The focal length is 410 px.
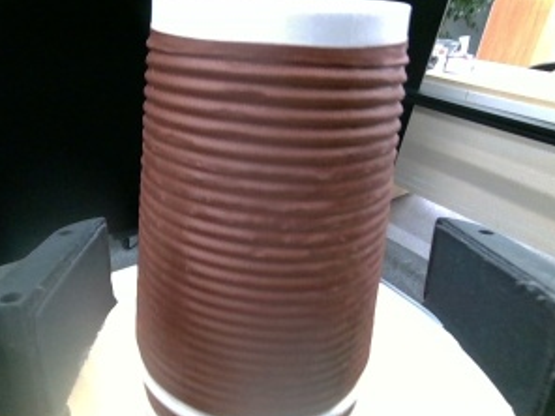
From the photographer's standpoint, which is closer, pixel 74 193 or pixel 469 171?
pixel 74 193

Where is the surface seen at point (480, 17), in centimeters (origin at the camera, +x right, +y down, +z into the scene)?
(191.9, -181.2, 412.4)

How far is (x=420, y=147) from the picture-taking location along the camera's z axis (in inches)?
69.45

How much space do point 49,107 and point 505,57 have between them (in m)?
3.99

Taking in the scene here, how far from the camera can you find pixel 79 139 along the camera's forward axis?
1130mm

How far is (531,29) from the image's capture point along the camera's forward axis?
3.66 m

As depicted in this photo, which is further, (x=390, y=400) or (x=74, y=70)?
(x=74, y=70)

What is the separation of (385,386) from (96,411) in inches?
12.17

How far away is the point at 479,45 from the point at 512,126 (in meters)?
3.52

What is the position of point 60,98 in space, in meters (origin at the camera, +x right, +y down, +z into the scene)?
(-0.595, -0.303, 1.059)

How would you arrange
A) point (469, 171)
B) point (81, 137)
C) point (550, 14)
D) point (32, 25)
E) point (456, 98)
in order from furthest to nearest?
point (550, 14)
point (469, 171)
point (456, 98)
point (81, 137)
point (32, 25)

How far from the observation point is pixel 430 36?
1.32 meters

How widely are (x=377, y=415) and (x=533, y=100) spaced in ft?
4.25

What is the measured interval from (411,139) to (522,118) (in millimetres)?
674

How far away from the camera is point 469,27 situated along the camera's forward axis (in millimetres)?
4154

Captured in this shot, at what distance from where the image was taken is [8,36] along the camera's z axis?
934 mm

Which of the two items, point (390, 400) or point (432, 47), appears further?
point (432, 47)

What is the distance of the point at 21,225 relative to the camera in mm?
1164

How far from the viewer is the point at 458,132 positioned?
161.9 cm

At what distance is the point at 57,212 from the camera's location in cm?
119.8

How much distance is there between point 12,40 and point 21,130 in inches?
9.09

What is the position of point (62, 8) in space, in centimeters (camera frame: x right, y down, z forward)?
(-54.3, -50.7, 97.6)

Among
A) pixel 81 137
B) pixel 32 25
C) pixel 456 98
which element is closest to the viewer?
pixel 32 25
